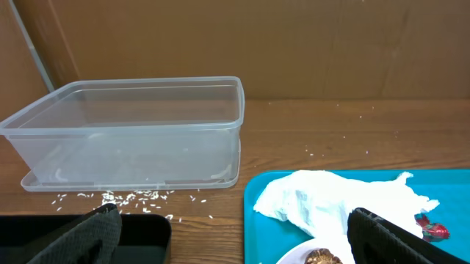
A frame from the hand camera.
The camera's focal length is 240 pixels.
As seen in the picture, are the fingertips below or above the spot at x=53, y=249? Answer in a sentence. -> In the picture, the fingertips are above the spot at x=53, y=249.
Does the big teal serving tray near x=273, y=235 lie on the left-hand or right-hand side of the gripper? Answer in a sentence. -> Compared with the jaws, the big teal serving tray is off to the right.
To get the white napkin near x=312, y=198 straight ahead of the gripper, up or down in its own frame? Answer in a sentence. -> In the gripper's frame, pointing straight at the white napkin near x=312, y=198 requires the gripper to move down.
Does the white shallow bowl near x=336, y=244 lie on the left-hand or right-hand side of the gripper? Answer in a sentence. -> Compared with the jaws, the white shallow bowl is off to the right.
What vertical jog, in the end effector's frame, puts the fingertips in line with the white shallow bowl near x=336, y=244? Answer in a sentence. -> The up/down offset of the white shallow bowl near x=336, y=244 from the tool axis, in the gripper frame, is 5.3 inches down.
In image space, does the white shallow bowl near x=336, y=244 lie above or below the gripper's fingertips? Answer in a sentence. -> The white shallow bowl near x=336, y=244 appears below the gripper's fingertips in the picture.
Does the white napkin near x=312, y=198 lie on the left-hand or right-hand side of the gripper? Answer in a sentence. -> Compared with the jaws, the white napkin is off to the right.
